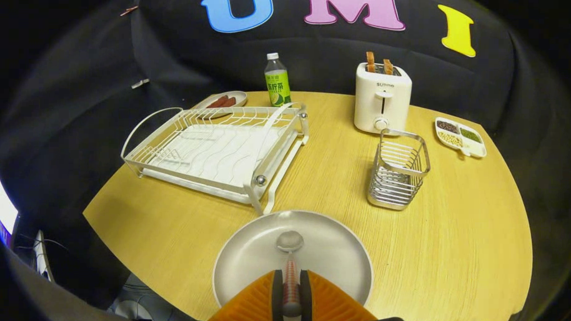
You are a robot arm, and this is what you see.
Question: Distance of the spot at pixel <171, 185> relative to the table at <451, 240>?
Answer: 56.3 centimetres

Question: In three-dimensional space, how far apart are the empty dish rack at <213, 148> and the spot at pixel <378, 296>?
Answer: 48.1 centimetres

Question: Which lies at a shorter distance from the camera: the plate at <263, 253> or the spot at pixel <443, 95>?
Answer: the plate at <263, 253>

Question: From this vantage point, how far off is the basket at <398, 170>?
Answer: 23.2 centimetres

Question: What's the distance to the empty dish rack at <213, 148> from the camera position?
Answer: 48.4 centimetres

Question: I need to know: is the spoon at <290, 243> over 60 centimetres from the camera?
Answer: no

